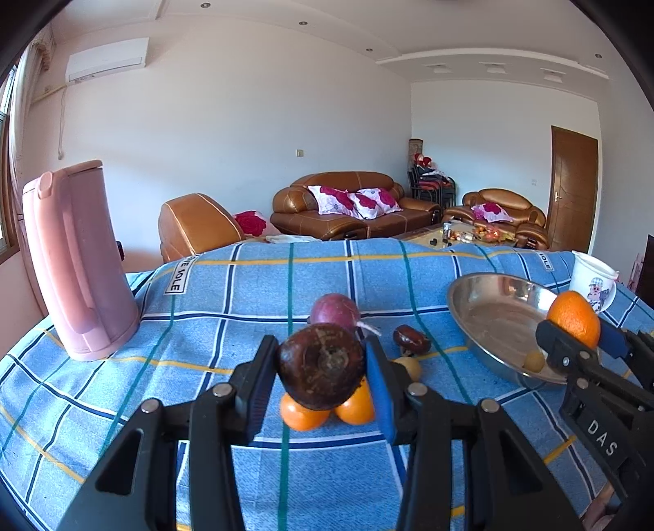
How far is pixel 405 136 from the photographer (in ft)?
12.215

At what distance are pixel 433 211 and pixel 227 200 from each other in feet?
8.734

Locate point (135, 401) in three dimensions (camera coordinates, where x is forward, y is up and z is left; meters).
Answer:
(0.165, -0.114, 0.171)

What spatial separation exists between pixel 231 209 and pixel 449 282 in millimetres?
2390

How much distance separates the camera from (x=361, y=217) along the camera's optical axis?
245.6cm

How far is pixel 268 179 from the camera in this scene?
2489mm

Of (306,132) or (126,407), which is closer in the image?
(126,407)

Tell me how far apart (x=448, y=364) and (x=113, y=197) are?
8.029 feet

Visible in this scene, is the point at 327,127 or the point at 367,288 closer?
the point at 367,288

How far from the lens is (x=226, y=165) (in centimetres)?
214.9

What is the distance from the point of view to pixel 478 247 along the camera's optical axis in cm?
36.5

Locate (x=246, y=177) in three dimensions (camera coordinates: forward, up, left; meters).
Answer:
(2.323, 1.042, 0.749)

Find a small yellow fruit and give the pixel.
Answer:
[534,360]

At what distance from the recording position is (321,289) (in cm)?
31.2

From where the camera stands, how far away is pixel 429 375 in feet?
0.675

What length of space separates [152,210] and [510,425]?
244.8 cm

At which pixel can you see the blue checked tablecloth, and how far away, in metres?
[228, 294], 0.304 metres

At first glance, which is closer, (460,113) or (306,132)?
(306,132)

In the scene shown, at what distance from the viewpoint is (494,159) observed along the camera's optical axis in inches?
114.82
